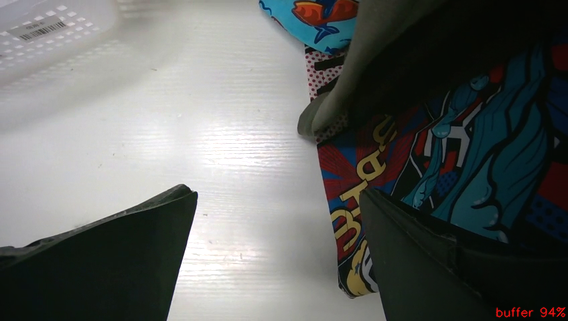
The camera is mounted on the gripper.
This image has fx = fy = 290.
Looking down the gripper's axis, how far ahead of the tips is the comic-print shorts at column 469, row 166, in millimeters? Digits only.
6

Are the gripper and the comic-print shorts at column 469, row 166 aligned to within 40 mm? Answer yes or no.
No

